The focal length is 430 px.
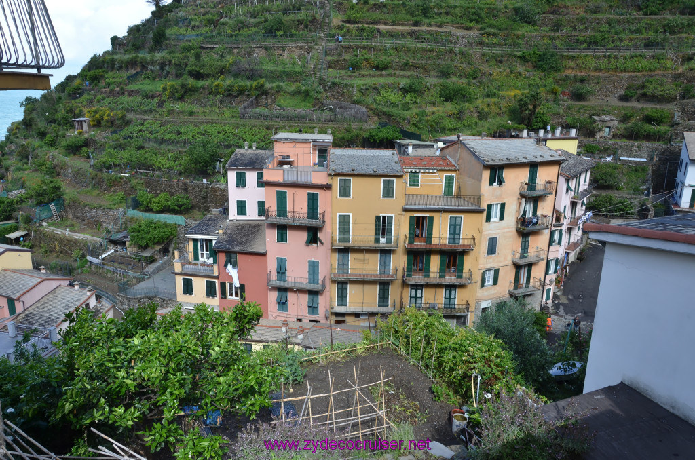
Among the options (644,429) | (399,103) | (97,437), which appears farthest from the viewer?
(399,103)

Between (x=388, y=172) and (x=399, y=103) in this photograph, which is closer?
(x=388, y=172)

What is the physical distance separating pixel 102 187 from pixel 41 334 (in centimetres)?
2403

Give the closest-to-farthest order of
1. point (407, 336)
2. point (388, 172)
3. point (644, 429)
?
point (644, 429), point (407, 336), point (388, 172)

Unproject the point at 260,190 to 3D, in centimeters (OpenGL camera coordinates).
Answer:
(-510, 234, -2558)

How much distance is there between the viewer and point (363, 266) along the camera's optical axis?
21.6 m

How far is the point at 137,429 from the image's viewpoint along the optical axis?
9.37 meters

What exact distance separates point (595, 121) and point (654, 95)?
829 cm

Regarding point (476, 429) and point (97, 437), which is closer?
point (476, 429)

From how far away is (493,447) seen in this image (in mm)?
5797

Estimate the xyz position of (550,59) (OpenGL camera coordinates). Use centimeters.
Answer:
(2242, 1889, -4800)

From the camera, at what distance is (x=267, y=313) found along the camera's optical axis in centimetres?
2288

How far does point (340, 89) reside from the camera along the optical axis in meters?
44.0

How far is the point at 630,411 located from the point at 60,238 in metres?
41.0

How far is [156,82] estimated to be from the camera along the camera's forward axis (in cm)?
5350

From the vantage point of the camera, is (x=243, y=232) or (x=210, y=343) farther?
(x=243, y=232)

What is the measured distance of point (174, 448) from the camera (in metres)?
8.61

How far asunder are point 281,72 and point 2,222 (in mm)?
30213

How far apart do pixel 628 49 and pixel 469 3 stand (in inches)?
816

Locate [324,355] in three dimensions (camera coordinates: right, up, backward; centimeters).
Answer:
(-75, -399, -1381)

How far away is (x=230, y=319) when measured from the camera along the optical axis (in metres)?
9.26

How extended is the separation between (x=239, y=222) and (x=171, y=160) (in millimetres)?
16808

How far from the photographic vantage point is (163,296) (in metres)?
26.4
